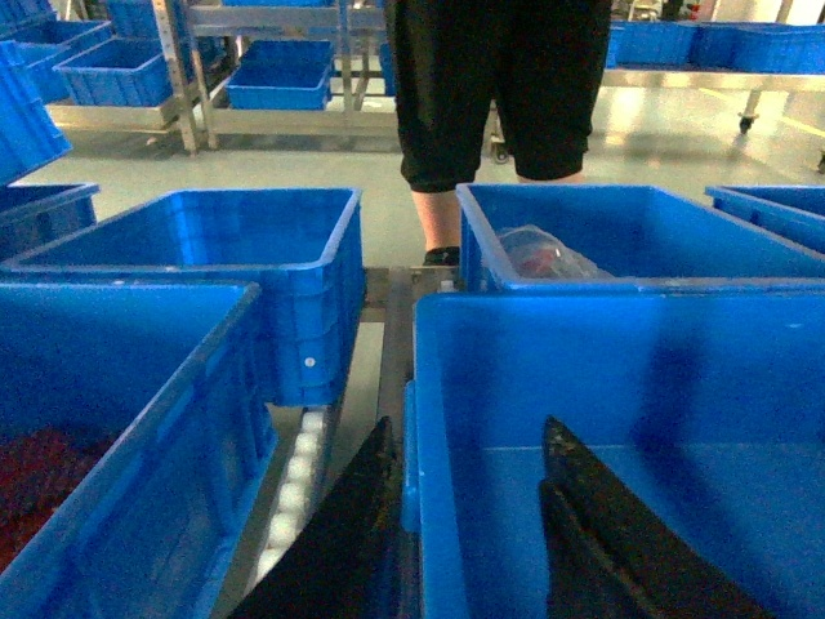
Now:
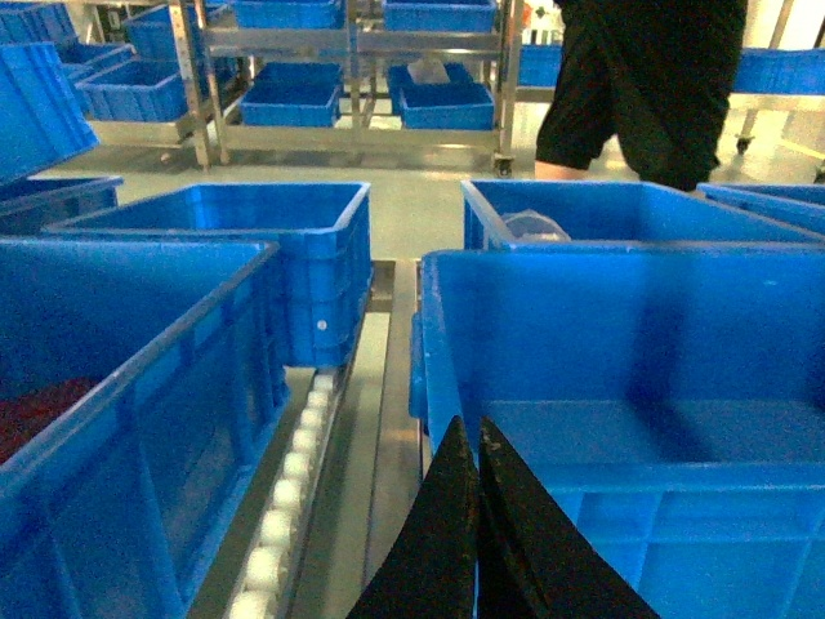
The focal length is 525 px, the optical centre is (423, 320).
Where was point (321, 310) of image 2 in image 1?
[309, 347]
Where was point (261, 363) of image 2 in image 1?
[241, 418]
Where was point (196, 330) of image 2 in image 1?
[163, 422]
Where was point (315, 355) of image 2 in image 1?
[303, 393]
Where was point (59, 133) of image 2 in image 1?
[27, 142]
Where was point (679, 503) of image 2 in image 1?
out of view
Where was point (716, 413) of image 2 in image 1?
[728, 459]
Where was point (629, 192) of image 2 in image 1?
[634, 198]
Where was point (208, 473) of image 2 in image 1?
[183, 565]
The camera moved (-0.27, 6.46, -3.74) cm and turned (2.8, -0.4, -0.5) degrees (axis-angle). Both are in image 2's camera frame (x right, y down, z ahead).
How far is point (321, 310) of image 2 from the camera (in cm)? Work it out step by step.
In image 1: (309, 347)
Lens distortion: small
Without the rotation = (309, 347) rotated by (-2.8, 0.4, 0.5) degrees = (312, 372)
Shift in y = 372 - 310 = 62 px
Pixels from centre = 372 - 320 = 52 px
Depth = (focal length × move down - pixels from centre × move ahead) / shift = (525 × 6.46 - 52 × (-3.74)) / 62 = (3391.5 - (-194.48)) / 62 = 3585.98 / 62 = 57.8 cm
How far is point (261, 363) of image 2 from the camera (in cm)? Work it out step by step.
In image 1: (241, 418)
Lens distortion: small
Without the rotation = (241, 418) rotated by (-2.8, 0.4, 0.5) degrees = (242, 443)
Shift in y = 443 - 363 = 80 px
Pixels from centre = 443 - 320 = 123 px
Depth = (focal length × move down - pixels from centre × move ahead) / shift = (525 × 6.46 - 123 × (-3.74)) / 80 = (3391.5 - (-460.02)) / 80 = 3851.52 / 80 = 48.1 cm
